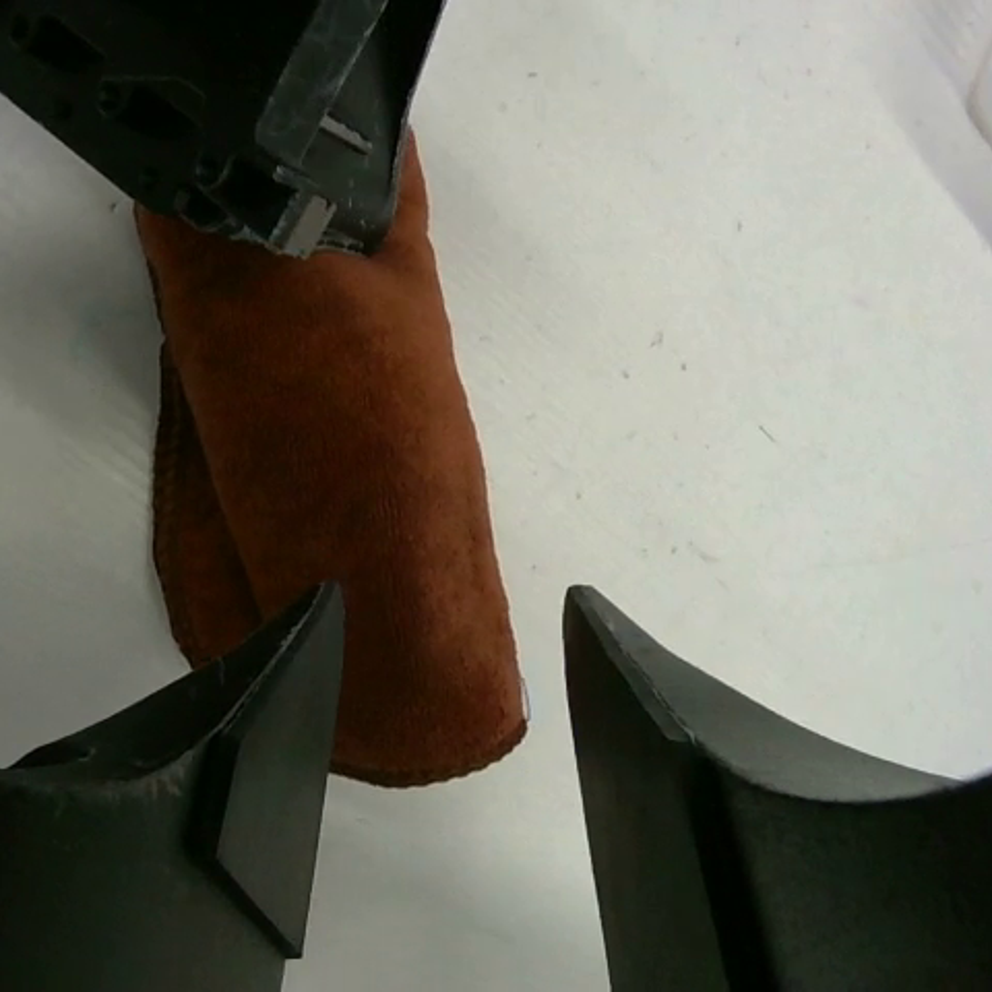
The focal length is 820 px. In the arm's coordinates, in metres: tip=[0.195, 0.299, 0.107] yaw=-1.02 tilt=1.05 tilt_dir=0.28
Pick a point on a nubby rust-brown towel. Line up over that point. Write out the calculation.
Nubby rust-brown towel: pixel (335, 443)
Where the gripper would land: (385, 605)
Gap right in the picture ≈ -0.011 m
Gap up in the picture ≈ 0.035 m
Picture right, in the arm's axes = (cos(yaw), sin(yaw)) = (cos(-1.02), sin(-1.02)) = (0.523, -0.852)
Picture up, in the arm's axes = (-sin(yaw), cos(yaw)) = (0.852, 0.523)
Move = gap right * picture right + gap up * picture up = -0.011 * (0.523, -0.852) + 0.035 * (0.852, 0.523) = (0.024, 0.028) m
Target = tip + move = (0.195, 0.299) + (0.024, 0.028) = (0.219, 0.327) m
Length of the move = sqrt(0.024^2 + 0.028^2) = 0.037 m
Lined up to begin with (within 0.02 m)? 0.037 >= 0.02, so no
